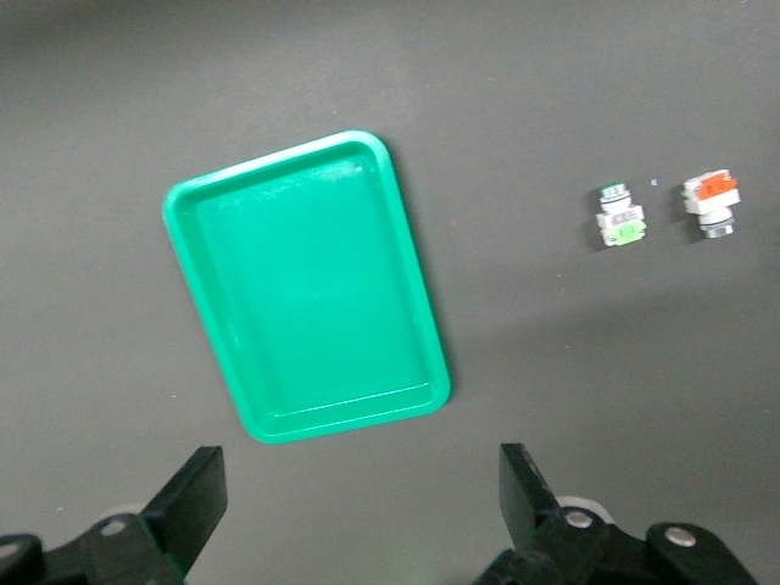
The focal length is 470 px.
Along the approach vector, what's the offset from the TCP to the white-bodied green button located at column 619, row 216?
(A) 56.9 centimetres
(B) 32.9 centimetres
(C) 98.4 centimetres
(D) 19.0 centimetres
(B)
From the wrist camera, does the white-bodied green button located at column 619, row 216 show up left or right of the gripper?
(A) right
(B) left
(A)
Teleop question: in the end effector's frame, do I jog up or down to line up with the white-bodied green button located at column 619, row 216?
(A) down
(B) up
(B)
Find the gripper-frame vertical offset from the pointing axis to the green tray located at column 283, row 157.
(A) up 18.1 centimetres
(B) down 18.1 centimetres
(A)
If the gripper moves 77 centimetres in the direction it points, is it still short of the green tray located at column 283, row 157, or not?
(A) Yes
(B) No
(B)
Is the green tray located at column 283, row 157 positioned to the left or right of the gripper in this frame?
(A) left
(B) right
(A)
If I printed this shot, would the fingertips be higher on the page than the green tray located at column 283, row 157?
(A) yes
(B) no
(B)
